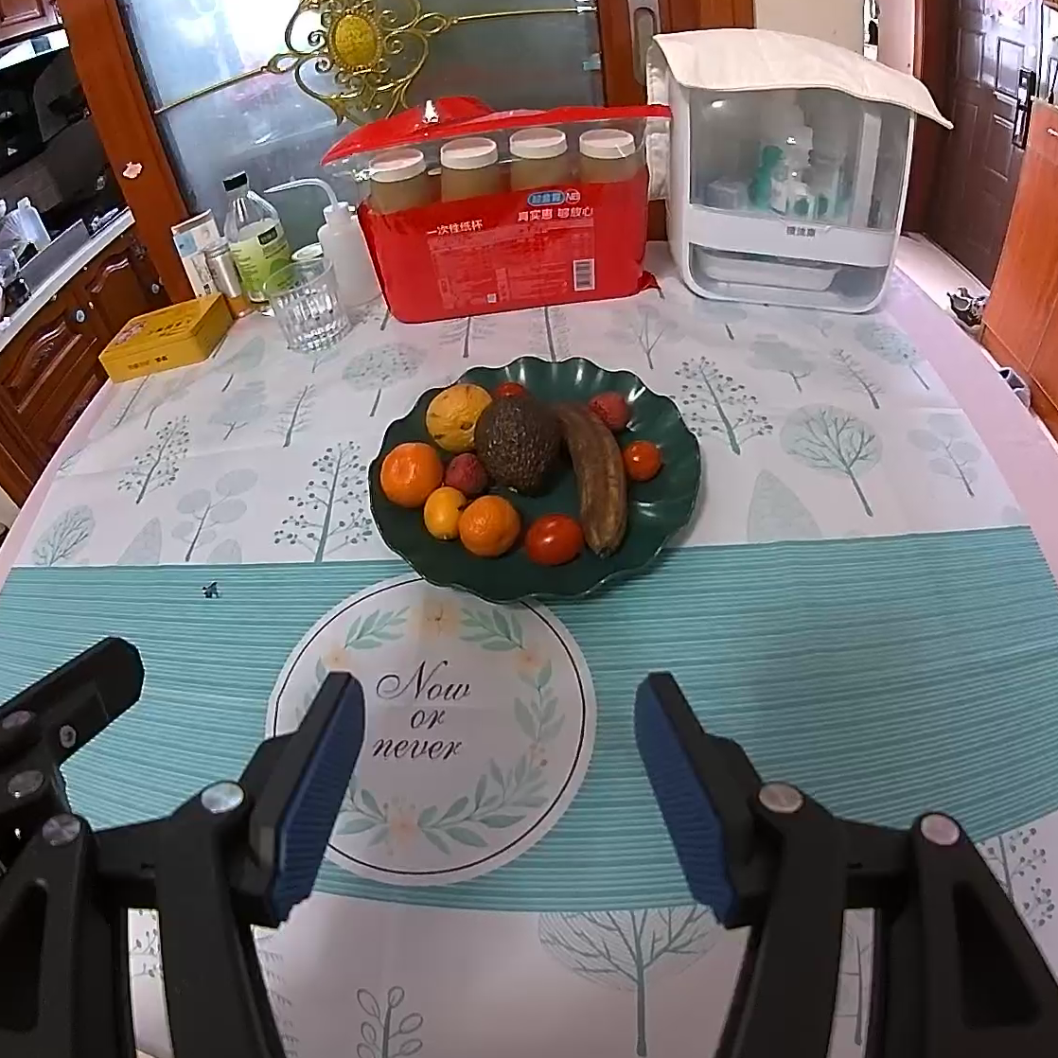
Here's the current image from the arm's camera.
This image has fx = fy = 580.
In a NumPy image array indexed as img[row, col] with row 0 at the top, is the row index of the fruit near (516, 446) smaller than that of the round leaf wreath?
yes
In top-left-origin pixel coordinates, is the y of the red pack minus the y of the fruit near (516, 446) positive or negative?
negative
